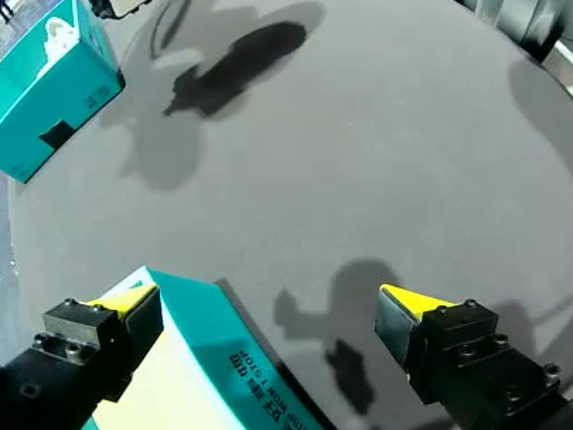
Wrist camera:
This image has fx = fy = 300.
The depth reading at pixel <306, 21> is 428 mm.
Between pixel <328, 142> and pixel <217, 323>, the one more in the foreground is pixel <217, 323>.
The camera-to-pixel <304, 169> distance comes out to 350 mm.
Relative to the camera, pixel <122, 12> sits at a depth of 216 mm.
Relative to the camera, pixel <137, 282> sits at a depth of 190 mm.
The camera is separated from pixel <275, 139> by 368 mm.
